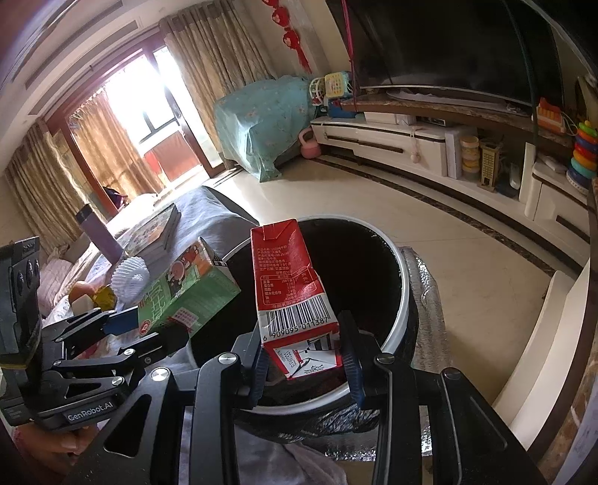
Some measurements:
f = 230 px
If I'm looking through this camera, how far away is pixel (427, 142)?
768 millimeters
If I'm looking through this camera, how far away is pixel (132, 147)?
2248 millimeters
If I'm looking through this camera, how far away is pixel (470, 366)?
408 millimeters
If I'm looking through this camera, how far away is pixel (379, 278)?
191 millimeters
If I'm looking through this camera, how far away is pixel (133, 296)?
286 millimeters
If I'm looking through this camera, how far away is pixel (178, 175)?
2841 millimeters
